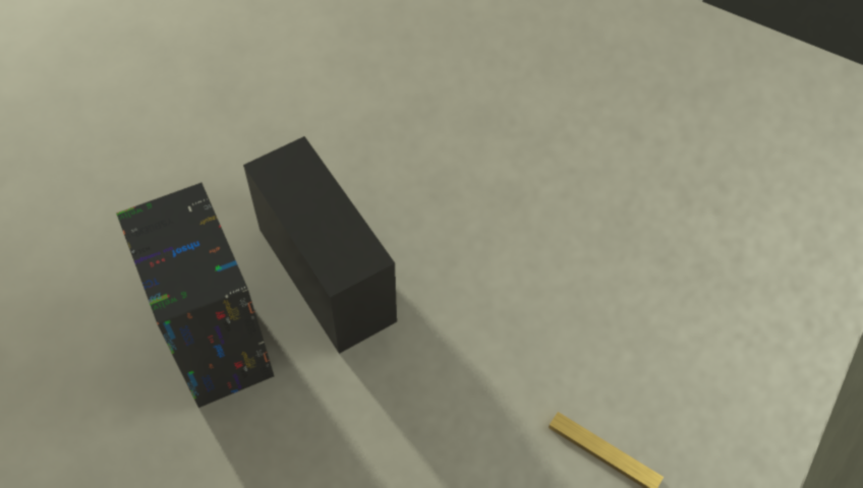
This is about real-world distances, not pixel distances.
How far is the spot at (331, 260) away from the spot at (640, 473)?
30 cm
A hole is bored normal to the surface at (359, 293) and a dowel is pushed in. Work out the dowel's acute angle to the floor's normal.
90°
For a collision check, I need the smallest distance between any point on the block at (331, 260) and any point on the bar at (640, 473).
16 cm
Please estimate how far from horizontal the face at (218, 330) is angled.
90°
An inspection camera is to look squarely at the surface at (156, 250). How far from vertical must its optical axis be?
0°
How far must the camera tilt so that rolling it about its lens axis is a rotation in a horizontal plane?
32°
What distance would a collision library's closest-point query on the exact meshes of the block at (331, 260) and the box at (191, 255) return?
5 cm
